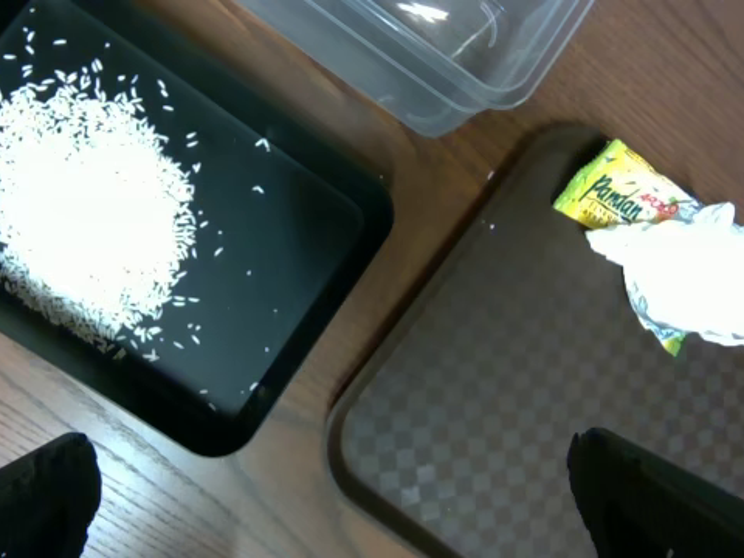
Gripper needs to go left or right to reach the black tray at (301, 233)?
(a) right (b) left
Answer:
b
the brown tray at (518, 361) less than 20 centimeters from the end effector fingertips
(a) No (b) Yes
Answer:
a
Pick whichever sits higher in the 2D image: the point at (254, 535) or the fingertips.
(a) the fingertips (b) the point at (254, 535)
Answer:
a
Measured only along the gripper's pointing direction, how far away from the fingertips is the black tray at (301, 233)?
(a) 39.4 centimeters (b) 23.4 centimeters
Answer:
b
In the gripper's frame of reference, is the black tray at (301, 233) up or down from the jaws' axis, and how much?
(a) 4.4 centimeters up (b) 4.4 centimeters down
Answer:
b
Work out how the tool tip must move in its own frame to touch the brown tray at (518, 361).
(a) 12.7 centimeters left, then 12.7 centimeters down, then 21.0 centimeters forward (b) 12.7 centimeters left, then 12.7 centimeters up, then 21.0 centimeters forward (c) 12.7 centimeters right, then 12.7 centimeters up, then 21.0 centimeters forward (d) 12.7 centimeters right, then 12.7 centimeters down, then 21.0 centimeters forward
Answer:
d
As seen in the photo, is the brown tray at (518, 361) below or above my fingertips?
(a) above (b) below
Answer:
a
